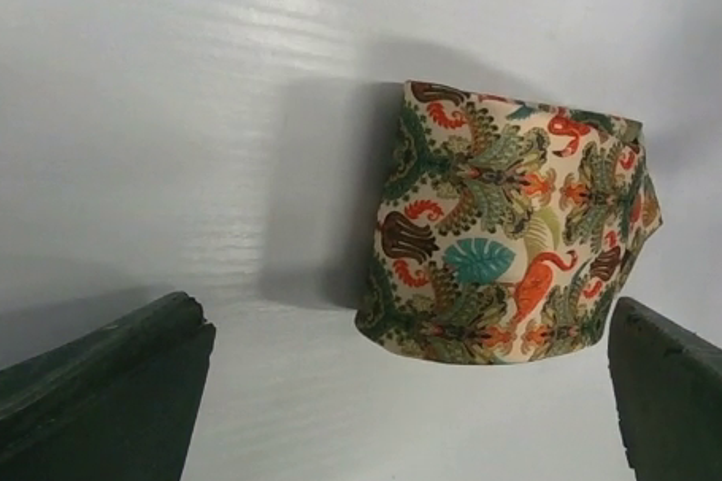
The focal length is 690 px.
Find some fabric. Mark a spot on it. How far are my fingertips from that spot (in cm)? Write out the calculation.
Where the fingertips would meet: at (404, 307), depth ≈ 14.9 cm
Fabric: at (518, 221), depth ≈ 16.9 cm
Forward = object depth - fingertip depth = 16.9 - 14.9 = 2.0 cm
Right of the fingertips ≈ 2.7 cm
Down from the fingertips ≈ -1.9 cm
Total distance = √(forward² + right² + down²) = √(2.0² + 2.7² + (-1.9)²) = 3.9 cm
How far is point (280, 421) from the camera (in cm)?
19.0
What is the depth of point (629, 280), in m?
0.34
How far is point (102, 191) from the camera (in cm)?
14.0
